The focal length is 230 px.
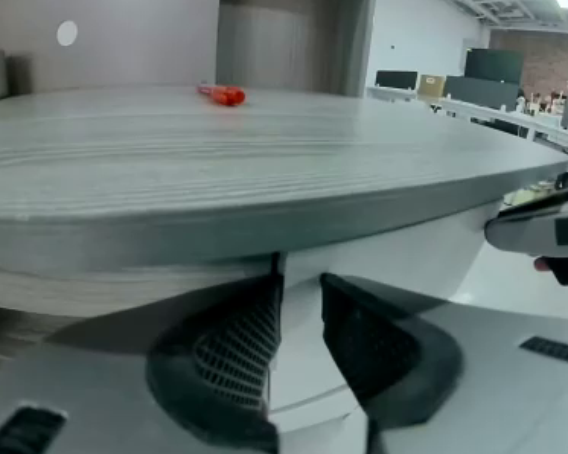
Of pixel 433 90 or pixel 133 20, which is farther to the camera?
pixel 433 90

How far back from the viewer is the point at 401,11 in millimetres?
2248

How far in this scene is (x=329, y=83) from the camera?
41.1 centimetres

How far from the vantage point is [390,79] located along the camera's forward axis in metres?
2.42

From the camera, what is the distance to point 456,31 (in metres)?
2.51

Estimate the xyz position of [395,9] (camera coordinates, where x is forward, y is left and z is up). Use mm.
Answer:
(2229, -1688, 3210)

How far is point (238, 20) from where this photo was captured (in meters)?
0.31

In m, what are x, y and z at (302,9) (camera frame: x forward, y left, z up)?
(0.320, -0.028, 0.419)

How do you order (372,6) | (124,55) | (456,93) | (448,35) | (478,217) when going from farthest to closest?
(448,35), (456,93), (124,55), (372,6), (478,217)

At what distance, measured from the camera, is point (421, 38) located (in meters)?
2.56

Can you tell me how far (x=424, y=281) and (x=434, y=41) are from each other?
184.74 inches

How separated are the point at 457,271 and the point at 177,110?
0.777ft

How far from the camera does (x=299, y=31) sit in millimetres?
347

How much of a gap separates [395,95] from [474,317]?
328.4 centimetres

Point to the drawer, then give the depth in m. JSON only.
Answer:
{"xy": [413, 242], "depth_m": 0.127}

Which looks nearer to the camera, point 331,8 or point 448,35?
point 331,8

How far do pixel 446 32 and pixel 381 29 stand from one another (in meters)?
1.51

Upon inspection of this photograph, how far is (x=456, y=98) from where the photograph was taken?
167.9 cm
